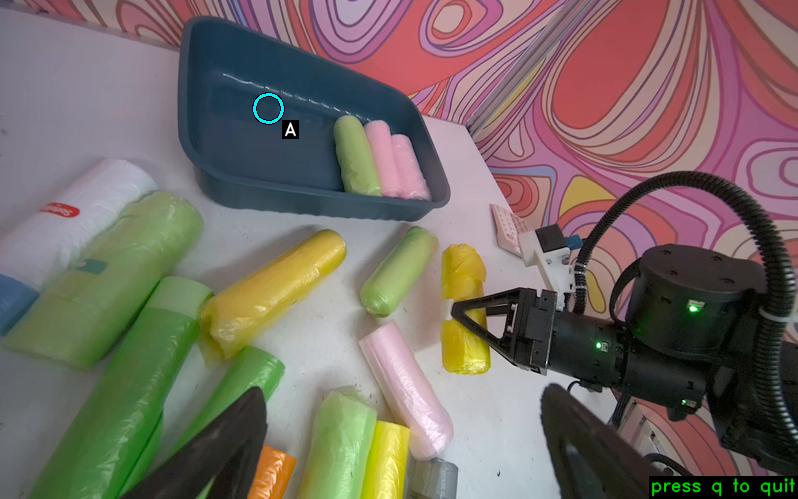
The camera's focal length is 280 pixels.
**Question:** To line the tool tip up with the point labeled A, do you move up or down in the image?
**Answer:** up

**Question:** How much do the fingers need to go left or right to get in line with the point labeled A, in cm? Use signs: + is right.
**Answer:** -19.7

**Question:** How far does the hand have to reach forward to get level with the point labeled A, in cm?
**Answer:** 39.5

